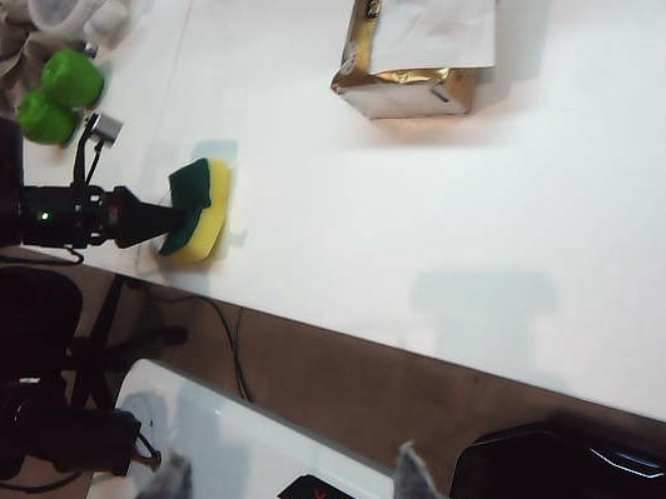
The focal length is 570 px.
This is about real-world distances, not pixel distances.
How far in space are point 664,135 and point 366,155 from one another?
222 mm

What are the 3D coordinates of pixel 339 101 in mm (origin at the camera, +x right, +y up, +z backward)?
(6, 133, -509)

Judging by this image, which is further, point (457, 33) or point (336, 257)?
point (336, 257)

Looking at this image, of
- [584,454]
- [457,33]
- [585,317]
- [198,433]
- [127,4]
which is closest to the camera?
[585,317]

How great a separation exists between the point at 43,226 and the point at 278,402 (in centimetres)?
115.9

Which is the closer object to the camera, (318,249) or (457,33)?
(457,33)

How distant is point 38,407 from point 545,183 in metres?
0.459

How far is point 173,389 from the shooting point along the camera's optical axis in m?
0.592

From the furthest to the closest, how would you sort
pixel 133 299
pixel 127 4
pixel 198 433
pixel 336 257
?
1. pixel 133 299
2. pixel 127 4
3. pixel 198 433
4. pixel 336 257

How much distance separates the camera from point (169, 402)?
0.591 meters

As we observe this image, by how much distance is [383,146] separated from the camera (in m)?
0.460

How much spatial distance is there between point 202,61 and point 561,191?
490 millimetres

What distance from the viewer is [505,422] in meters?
1.151

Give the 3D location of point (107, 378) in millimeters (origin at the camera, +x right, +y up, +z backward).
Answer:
(-822, -469, -2123)

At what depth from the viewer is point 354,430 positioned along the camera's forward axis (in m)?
1.397

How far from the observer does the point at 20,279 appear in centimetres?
183.3

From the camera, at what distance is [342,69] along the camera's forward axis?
0.424 m

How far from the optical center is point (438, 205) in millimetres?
411

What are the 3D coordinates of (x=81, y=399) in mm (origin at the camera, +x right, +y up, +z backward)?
(-868, -520, -2024)

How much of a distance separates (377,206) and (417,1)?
0.153 metres

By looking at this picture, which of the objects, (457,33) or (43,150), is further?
(43,150)

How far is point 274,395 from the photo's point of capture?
1.606 m

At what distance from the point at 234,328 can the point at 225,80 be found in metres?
1.241
